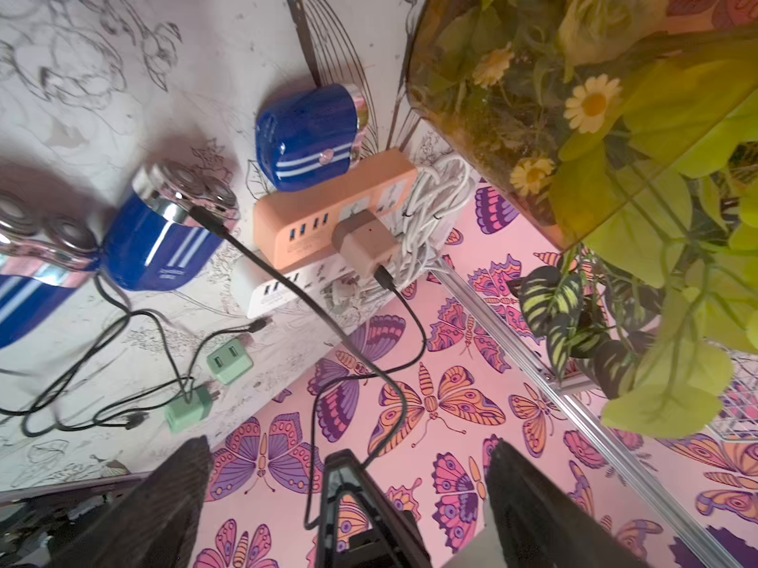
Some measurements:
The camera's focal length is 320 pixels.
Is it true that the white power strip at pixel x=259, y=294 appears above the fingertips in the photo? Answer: Yes.
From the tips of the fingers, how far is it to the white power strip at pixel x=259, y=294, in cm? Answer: The white power strip at pixel x=259, y=294 is 19.3 centimeters away.
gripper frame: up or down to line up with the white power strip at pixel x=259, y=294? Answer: To aim directly at the white power strip at pixel x=259, y=294, the end effector must shift, in its own frame, down.
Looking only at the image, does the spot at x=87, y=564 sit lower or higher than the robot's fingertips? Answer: The spot at x=87, y=564 is lower in the image.
